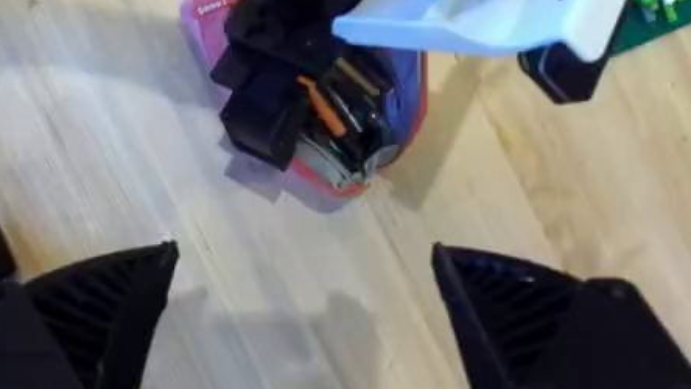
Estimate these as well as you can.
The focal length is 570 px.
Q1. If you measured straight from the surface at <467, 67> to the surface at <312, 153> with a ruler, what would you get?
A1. 6.8 inches

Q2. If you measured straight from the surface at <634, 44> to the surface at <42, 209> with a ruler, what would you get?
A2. 21.7 inches

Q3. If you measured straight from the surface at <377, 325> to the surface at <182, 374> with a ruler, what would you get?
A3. 6.5 inches

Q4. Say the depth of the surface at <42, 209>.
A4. 16.7 inches

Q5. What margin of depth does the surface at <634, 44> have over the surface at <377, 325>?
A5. 3.4 inches

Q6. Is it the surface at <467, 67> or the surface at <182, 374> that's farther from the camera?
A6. the surface at <467, 67>

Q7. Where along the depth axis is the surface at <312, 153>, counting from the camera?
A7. 18.1 inches

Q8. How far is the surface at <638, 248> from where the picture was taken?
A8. 21.8 inches

